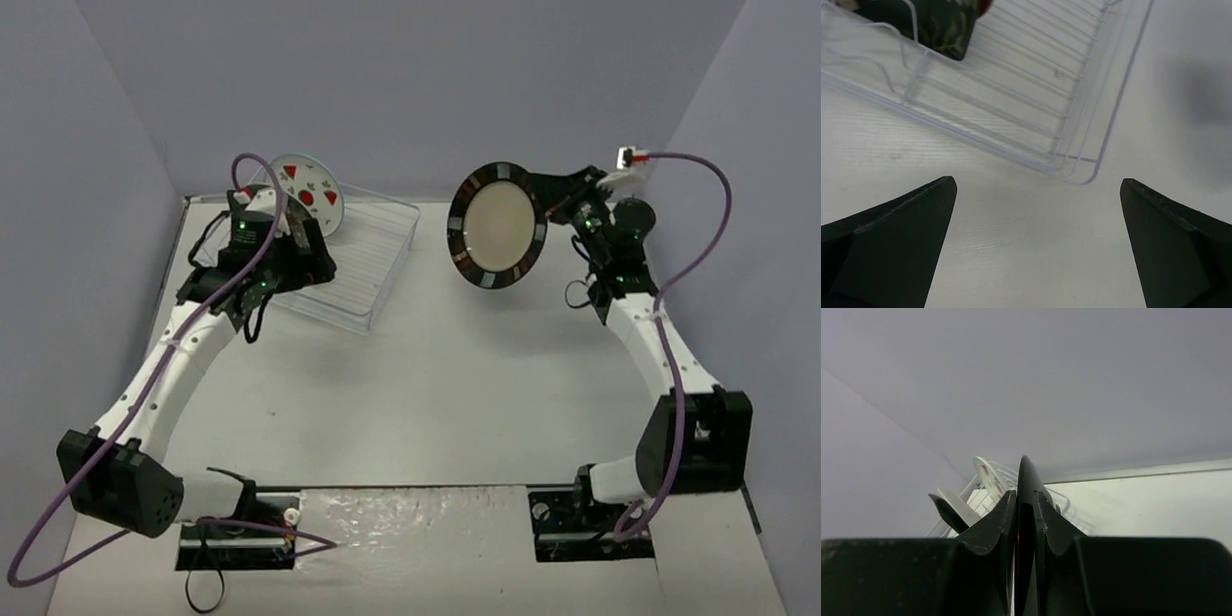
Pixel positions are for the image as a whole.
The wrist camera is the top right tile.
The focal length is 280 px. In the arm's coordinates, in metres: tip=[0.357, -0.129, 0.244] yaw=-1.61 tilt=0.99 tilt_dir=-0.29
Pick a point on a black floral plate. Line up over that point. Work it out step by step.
Black floral plate: pixel (939, 6)
Spot straight below the gripper: (982, 174)
Offset right in the picture ≈ -0.054 m
Offset up in the picture ≈ 0.164 m
Picture right, in the arm's axes = (cos(yaw), sin(yaw)) = (cos(-1.61), sin(-1.61)) = (-0.039, -0.999)
Picture up, in the arm's axes = (-sin(yaw), cos(yaw)) = (0.999, -0.039)
Move = offset right * picture right + offset up * picture up = -0.054 * (-0.039, -0.999) + 0.164 * (0.999, -0.039) = (0.166, 0.048) m
Target = tip + move = (0.357, -0.129) + (0.166, 0.048) = (0.523, -0.081) m
Distance to move = sqrt(0.166^2 + 0.048^2) = 0.173 m
Lined up already (within 0.02 m)? 0.173 >= 0.02, so no
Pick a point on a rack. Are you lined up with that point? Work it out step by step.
Rack: pixel (1059, 81)
Spot straight below the gripper: (982, 174)
Offset right in the picture ≈ 0.103 m
Offset up in the picture ≈ 0.131 m
Picture right, in the arm's axes = (cos(yaw), sin(yaw)) = (cos(-1.61), sin(-1.61)) = (-0.039, -0.999)
Picture up, in the arm's axes = (-sin(yaw), cos(yaw)) = (0.999, -0.039)
Move = offset right * picture right + offset up * picture up = 0.103 * (-0.039, -0.999) + 0.131 * (0.999, -0.039) = (0.127, -0.108) m
Target = tip + move = (0.357, -0.129) + (0.127, -0.108) = (0.484, -0.237) m
Distance to move = sqrt(0.127^2 + (-0.108)^2) = 0.167 m
Lined up (within 0.02 m)? 0.167 >= 0.02, so no
